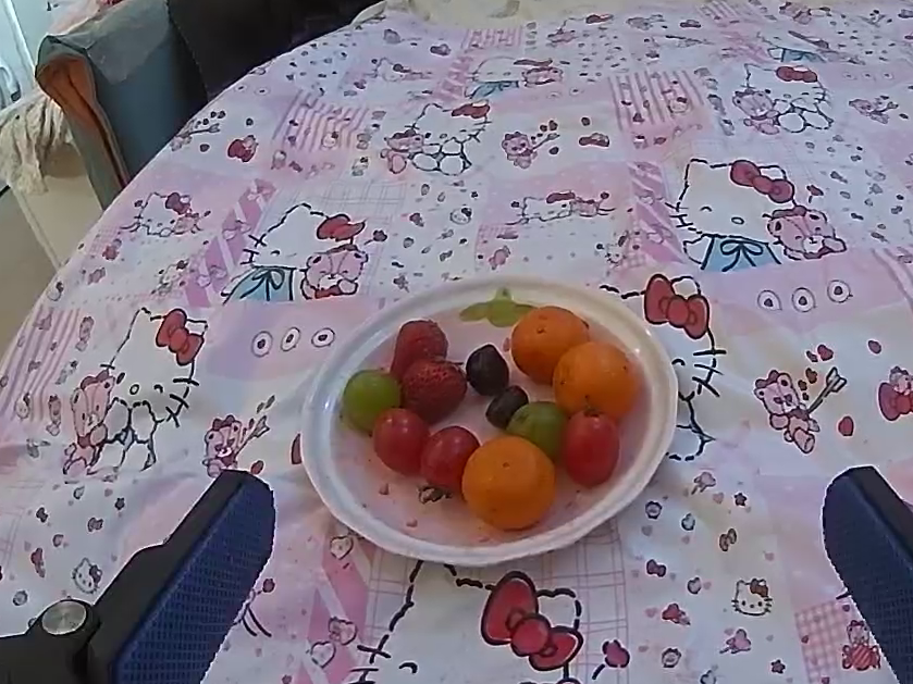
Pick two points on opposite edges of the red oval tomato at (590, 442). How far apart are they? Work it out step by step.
Physical span: about 3.7 cm
Opposite edges: (590, 410), (590, 486)
Span in pixels = 486 - 410 = 76 px
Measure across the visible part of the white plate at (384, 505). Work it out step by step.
Physical span: about 19.8 cm
Opposite edges: (303, 463), (675, 377)
Span in pixels = sqrt((675 - 303)^2 + (463 - 377)^2) = 382 px
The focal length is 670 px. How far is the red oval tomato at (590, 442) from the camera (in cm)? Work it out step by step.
Distance from the camera = focal length * physical span / span in pixels = 670 * 3.7 / 76 = 32.6 cm
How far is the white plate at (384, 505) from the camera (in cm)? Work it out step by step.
Distance from the camera = focal length * physical span / span in pixels = 670 * 19.8 / 382 = 34.7 cm
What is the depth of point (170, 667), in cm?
7.0
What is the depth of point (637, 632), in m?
0.251
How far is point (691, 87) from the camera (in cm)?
61.3
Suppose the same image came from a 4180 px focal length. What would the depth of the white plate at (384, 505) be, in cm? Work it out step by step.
Distance from the camera = focal length * physical span / span in pixels = 4180 * 19.8 / 382 = 216.7 cm
